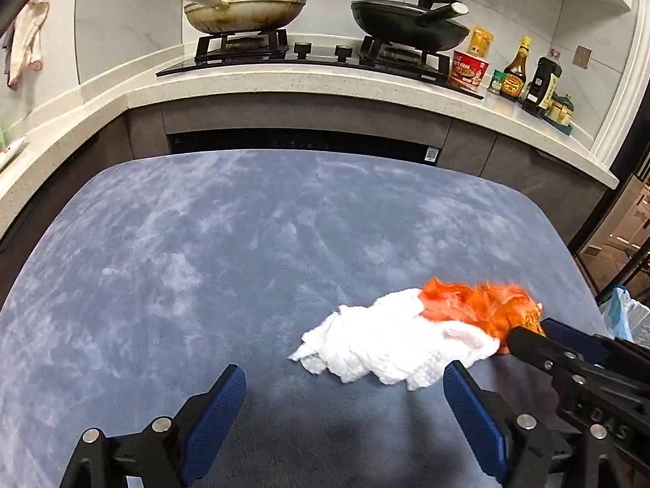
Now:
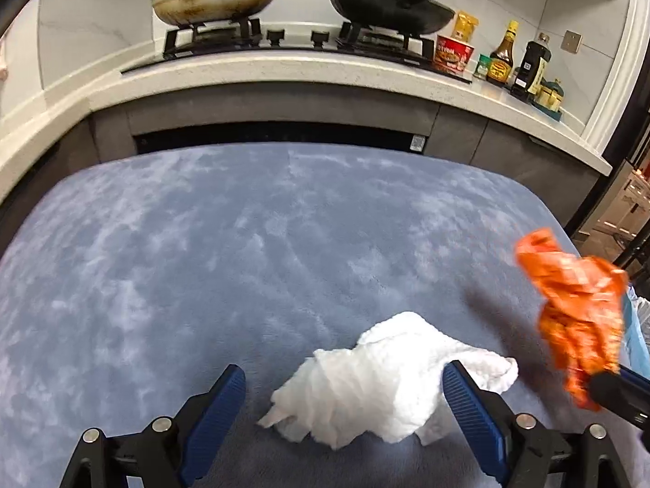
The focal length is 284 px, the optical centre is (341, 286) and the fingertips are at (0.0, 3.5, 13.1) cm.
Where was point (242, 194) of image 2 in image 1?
[277, 191]
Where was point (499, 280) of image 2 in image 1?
[490, 269]
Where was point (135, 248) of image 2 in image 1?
[185, 229]
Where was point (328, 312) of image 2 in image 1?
[346, 283]
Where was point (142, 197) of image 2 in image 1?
[187, 189]
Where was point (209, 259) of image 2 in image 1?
[251, 240]
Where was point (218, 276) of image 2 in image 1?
[259, 253]
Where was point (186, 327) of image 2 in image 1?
[231, 289]
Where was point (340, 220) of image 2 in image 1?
[358, 216]
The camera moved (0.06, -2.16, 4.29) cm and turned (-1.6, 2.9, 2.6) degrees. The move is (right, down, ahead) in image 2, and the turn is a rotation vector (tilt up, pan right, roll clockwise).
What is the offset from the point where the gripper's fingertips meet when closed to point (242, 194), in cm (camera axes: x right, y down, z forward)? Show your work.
Same point in image 1: (277, 191)
Lens distortion: too large to triangulate
Estimated depth ≈ 21.0 cm
Right of the camera ≈ -8.0 cm
Down from the camera ≈ -7.4 cm
From the fingertips = (right, down, depth) - fingertips = (-8.0, -7.4, 21.0) - (0.0, 3.5, 13.1) = (-8.0, -10.9, 7.9) cm
Would closing now pinch that exact spot? no
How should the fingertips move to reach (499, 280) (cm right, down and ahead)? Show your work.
Same point in image 1: (490, 269)
Lens distortion: large, but it has little effect on this depth
Without the rotation = (490, 269) rotated by (1.6, -2.9, -2.6) degrees = (471, 255)
Disparity in x = 471 - 499 = -28 px
Pixels from centre = 471 - 341 = 130 px
Depth = (focal length × move right - pixels from centre × move ahead) / disparity = (284 × 0.06 - 130 × 4.29) / (-28) = (17.04 - 557.7) / (-28) = -540.66 / (-28) = 19.3 cm
Right of the camera ≈ 12.1 cm
Down from the camera ≈ -0.5 cm
From the fingertips = (right, down, depth) - fingertips = (12.1, -0.5, 19.3) - (0.0, 3.5, 13.1) = (12.1, -4.0, 6.2) cm
Would closing now pinch that exact spot? no
